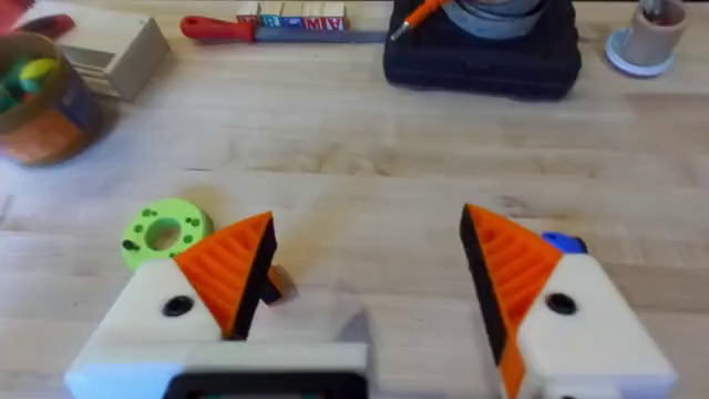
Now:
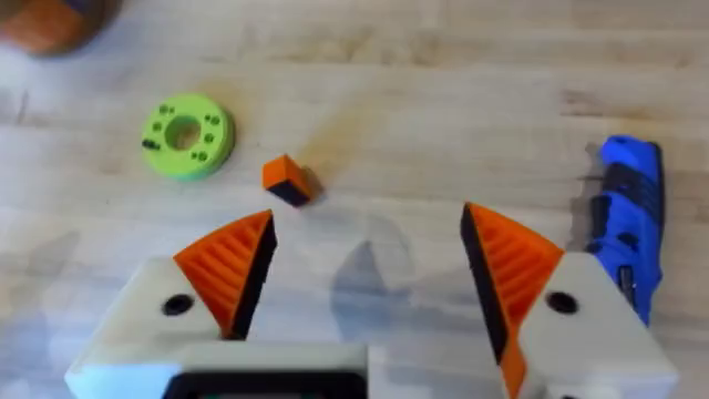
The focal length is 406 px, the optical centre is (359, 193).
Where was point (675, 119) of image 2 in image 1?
[594, 218]
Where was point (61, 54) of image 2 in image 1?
[51, 165]
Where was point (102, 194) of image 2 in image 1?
[73, 295]
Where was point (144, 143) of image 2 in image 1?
[124, 244]
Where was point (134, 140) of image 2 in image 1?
[113, 242]
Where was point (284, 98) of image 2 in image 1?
[260, 203]
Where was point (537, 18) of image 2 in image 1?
[475, 138]
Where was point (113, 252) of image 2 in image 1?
[77, 355]
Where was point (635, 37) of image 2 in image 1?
[553, 153]
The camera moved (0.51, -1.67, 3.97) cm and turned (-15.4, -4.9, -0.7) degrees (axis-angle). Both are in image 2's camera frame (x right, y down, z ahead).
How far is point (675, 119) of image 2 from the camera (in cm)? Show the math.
Match in image 1: (594, 218)
Lens distortion: small
Corrected for the turn = (594, 218) rotated by (15.4, 4.9, 0.7) degrees = (649, 109)
Disparity in x = 649 − 675 = -26 px
Pixels from centre = 649 − 359 = 290 px
Depth = (focal length × move right − pixels from centre × move ahead) / disparity = (406 × 0.51 − 290 × 3.97) / (-26) = (207.06 − 1151.3) / (-26) = -944.24 / (-26) = 36.3 cm
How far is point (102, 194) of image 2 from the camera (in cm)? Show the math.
Match in image 1: (73, 295)
Lens distortion: small
Corrected for the turn = (73, 295) rotated by (15.4, 4.9, 0.7) degrees = (129, 178)
Disparity in x = 129 − 102 = 27 px
Pixels from centre = 129 − 359 = -230 px
Depth = (focal length × move right − pixels from centre × move ahead) / disparity = (406 × 0.51 − (-230) × 3.97) / 27 = (207.06 − (-913.1)) / 27 = 1120.16 / 27 = 41.5 cm
